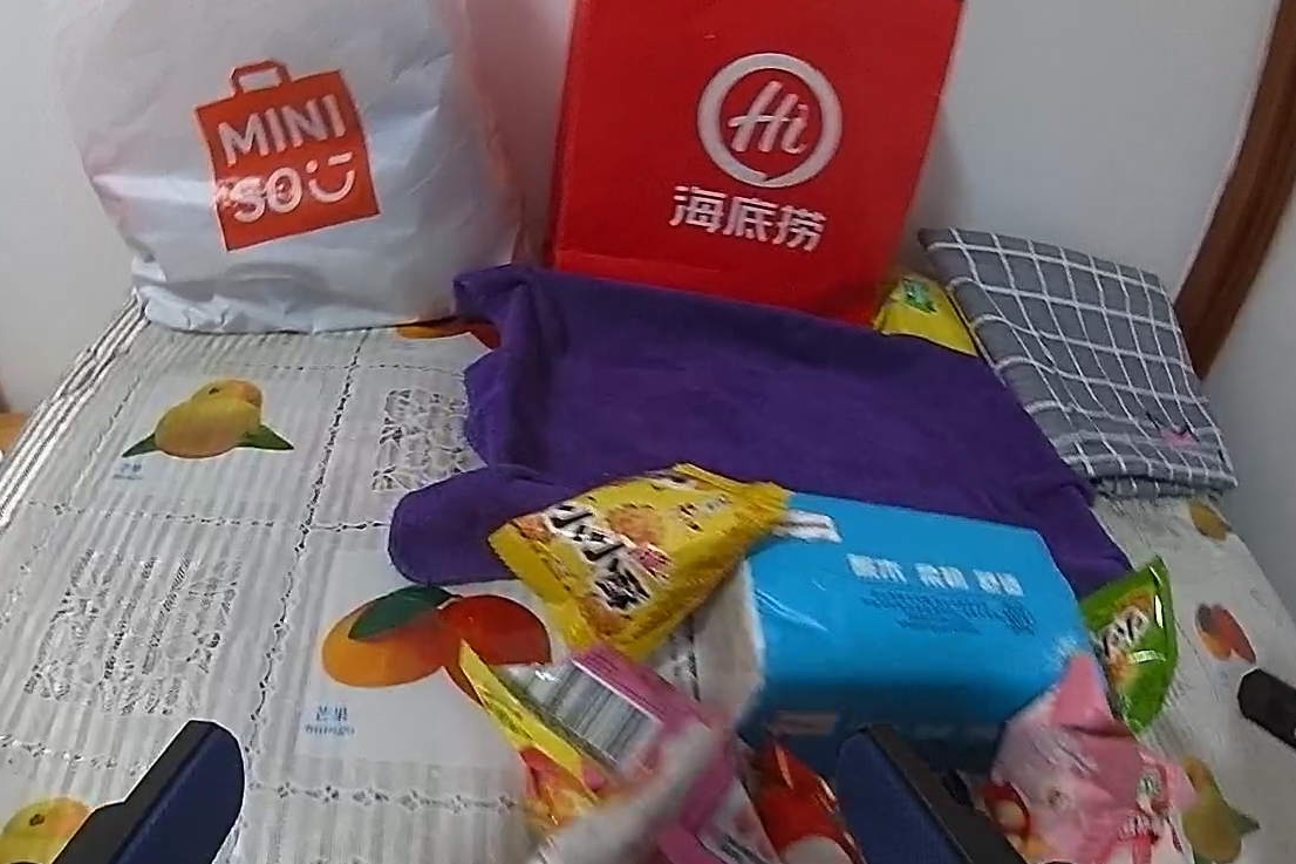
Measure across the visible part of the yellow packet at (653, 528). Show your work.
True size ≈ 7.1 cm
Edges: (550, 610), (720, 477)
Apparent size = √((720 − 550)² + (610 − 477)²) = 216 px
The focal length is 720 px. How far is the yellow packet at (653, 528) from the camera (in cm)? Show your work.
Distance from the camera = focal length × true size / apparent size = 720 × 7.1 / 216 = 23.7 cm
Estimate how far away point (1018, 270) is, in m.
0.464
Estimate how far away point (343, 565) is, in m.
0.278
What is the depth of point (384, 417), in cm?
35.0
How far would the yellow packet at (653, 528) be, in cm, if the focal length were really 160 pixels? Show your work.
Distance from the camera = focal length × true size / apparent size = 160 × 7.1 / 216 = 5.3 cm
